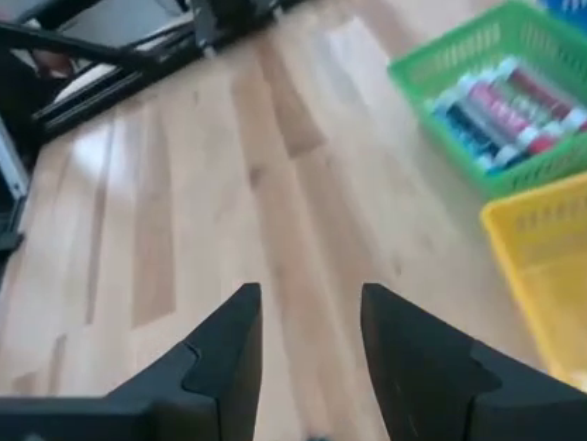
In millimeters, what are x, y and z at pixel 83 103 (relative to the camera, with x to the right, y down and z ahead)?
(-319, -177, 673)

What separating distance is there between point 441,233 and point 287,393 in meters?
0.15

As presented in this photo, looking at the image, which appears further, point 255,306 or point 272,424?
point 272,424

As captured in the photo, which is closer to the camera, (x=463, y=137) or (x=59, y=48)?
(x=463, y=137)

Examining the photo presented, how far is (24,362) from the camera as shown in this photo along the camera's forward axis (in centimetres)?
41.4

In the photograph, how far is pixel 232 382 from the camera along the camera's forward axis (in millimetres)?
65

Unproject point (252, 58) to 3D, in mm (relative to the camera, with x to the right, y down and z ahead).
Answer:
(-53, -209, 586)

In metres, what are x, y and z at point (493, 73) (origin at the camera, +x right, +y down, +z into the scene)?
(0.160, -0.118, 0.375)

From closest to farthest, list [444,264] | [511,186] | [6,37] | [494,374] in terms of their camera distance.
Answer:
[494,374], [511,186], [444,264], [6,37]

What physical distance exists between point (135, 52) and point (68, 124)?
15.8 centimetres

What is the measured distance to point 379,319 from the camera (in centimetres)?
9.1

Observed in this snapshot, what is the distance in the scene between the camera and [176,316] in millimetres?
376

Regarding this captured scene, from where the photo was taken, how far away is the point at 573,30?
31.6 centimetres

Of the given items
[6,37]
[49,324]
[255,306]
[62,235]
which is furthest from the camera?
[6,37]

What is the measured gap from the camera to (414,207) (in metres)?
0.35

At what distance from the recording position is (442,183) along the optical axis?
0.35 m

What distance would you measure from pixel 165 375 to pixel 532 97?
360 mm

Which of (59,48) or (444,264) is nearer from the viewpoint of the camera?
(444,264)

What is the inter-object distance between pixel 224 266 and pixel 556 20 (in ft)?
1.01

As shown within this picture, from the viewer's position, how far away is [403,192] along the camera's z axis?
0.36 metres

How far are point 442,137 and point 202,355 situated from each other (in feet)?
0.90

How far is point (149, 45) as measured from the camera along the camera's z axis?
65.6 cm

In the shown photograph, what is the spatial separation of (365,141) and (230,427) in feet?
1.21
